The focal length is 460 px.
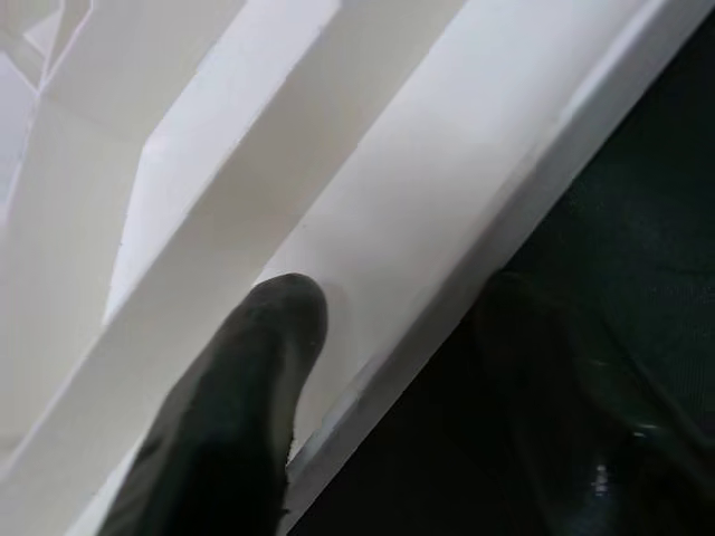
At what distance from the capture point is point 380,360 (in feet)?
0.259

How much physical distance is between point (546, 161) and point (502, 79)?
6.1 centimetres

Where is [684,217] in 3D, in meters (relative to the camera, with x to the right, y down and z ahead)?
(0.062, -0.010, 0.088)

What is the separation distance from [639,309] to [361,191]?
0.077 metres

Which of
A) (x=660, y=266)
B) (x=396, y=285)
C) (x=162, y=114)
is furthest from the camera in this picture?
(x=162, y=114)

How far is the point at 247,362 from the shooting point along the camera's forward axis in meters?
0.063

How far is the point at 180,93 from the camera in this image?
0.218 meters

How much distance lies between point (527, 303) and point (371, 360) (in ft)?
0.091

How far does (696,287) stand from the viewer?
8.5 cm

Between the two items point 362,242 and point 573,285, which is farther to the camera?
point 362,242

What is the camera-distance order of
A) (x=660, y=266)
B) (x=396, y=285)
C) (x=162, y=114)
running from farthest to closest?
(x=162, y=114) > (x=396, y=285) > (x=660, y=266)

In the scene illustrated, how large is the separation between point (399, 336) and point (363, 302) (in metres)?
0.037

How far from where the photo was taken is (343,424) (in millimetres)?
80

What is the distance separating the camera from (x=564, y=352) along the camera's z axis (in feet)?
0.216

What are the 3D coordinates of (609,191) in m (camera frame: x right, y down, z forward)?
(0.052, -0.017, 0.097)

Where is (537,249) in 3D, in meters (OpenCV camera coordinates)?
(0.040, -0.004, 0.103)

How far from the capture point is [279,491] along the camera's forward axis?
63 mm

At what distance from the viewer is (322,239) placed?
13.2cm

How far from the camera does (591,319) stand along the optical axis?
0.228 ft

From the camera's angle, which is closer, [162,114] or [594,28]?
[594,28]

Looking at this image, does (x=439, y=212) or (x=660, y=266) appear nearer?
(x=660, y=266)

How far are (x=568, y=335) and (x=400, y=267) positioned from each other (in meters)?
0.053

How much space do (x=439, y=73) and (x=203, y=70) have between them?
130 mm
